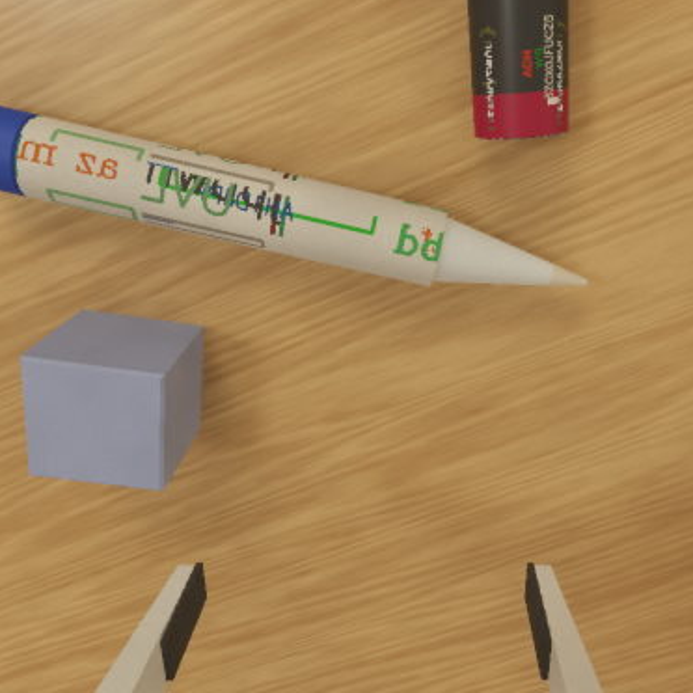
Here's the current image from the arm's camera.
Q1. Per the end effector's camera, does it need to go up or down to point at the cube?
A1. Up.

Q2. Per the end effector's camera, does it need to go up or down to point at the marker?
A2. Up.

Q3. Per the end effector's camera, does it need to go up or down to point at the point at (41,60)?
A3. Up.

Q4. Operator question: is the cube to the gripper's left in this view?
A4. Yes.

